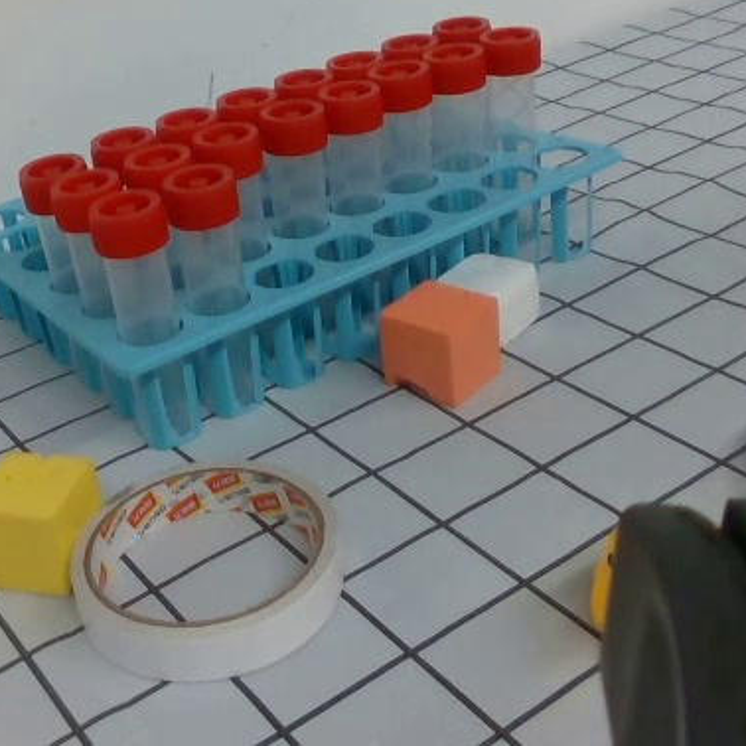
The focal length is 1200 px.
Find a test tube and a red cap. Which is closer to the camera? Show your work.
Test tube: at (74, 192), depth ≈ 47.8 cm
Red cap: at (512, 50), depth ≈ 56.8 cm
Depths: 47.8 < 56.8
Answer: test tube
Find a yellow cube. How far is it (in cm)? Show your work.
Position in the image: (26, 514)
Edge pixels: (23, 589), (38, 455)
Size in the image = √((38 - 23)² + (589 - 455)²) = 135 px
Actual size ≈ 4.7 cm
Depth = focal length × actual size / size in the image = 1200 × 4.7 / 135 = 41.8 cm
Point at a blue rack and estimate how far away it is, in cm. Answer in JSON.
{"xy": [522, 202], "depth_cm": 54.7}
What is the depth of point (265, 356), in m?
0.519
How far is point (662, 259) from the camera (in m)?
0.586
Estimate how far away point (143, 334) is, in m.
0.474
